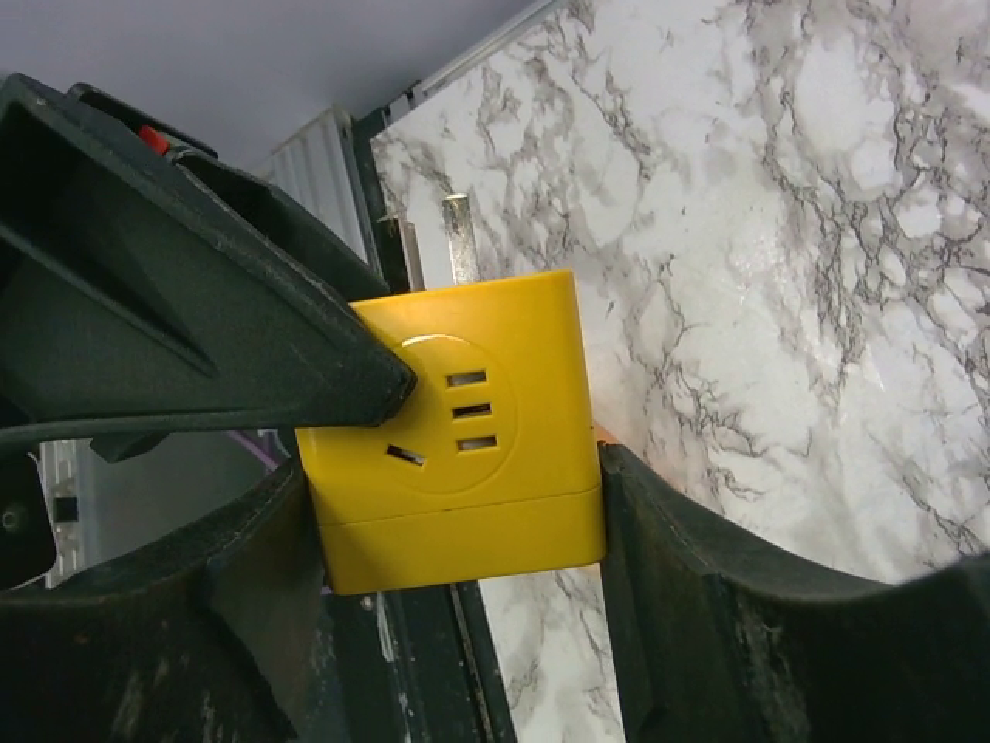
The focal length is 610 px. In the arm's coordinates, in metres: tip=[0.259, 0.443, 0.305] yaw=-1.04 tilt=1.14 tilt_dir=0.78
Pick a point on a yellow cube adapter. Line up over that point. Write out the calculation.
Yellow cube adapter: at (480, 483)
Going straight down, the gripper lands at: (475, 455)
Error right in the picture ~ 0.016 m
Error up in the picture ~ -0.008 m
Picture right, in the arm's axes = (cos(yaw), sin(yaw)) = (cos(-1.04), sin(-1.04)) = (0.506, -0.862)
Picture up, in the arm's axes = (-sin(yaw), cos(yaw)) = (0.862, 0.506)
Move = error right * picture right + error up * picture up = 0.016 * (0.506, -0.862) + (-0.008) * (0.862, 0.506) = (0.001, -0.018) m
New position = tip + move = (0.259, 0.443) + (0.001, -0.018) = (0.260, 0.425) m
Length of the move = sqrt(0.001**2 + (-0.018)**2) = 0.018 m
Lined up already (within 0.02 m)? 0.018 < 0.02, so yes
